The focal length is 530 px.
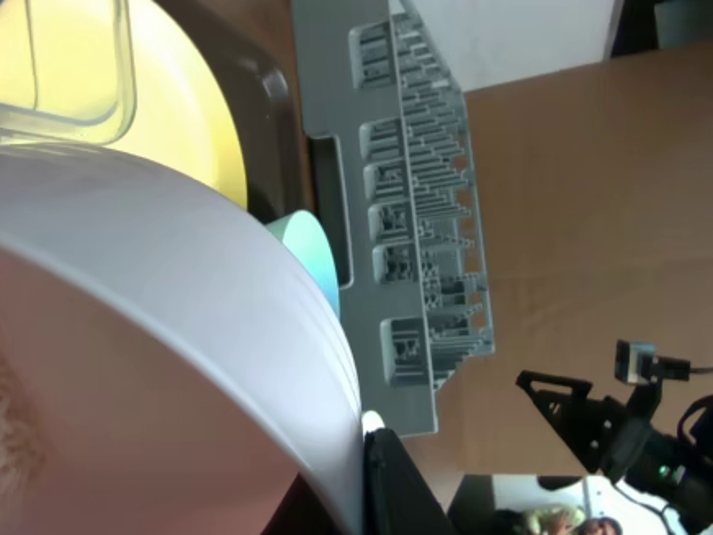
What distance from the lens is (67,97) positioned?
160mm

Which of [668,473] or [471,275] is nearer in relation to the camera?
[668,473]

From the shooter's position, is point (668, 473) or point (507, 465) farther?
point (507, 465)

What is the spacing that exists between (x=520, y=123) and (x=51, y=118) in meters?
1.07

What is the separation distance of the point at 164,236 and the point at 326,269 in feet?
1.18

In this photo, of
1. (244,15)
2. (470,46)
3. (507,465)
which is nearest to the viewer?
(244,15)

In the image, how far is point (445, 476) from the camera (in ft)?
3.07

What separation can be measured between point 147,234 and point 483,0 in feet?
2.76

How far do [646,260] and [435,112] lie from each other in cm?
52.6

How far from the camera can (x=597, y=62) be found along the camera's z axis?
1.03 m

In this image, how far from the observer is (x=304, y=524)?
2.49 inches

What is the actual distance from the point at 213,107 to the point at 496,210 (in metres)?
0.85

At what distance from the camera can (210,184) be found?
0.36 metres

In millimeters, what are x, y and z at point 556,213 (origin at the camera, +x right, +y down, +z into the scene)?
(400, -108, 1062)

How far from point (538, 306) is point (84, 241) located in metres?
1.09

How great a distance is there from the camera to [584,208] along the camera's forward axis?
3.423 ft

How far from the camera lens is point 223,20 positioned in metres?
0.40

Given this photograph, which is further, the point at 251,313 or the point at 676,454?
the point at 676,454

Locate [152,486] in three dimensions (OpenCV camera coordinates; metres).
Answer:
(-0.055, 0.059, 0.142)

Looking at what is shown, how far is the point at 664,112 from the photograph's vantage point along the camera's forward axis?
3.252ft

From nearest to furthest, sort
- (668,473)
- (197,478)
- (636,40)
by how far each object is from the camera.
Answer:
(197,478) < (668,473) < (636,40)

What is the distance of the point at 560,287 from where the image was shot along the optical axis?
41.76 inches

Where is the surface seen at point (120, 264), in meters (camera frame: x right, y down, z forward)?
(-0.029, 0.000, 0.064)
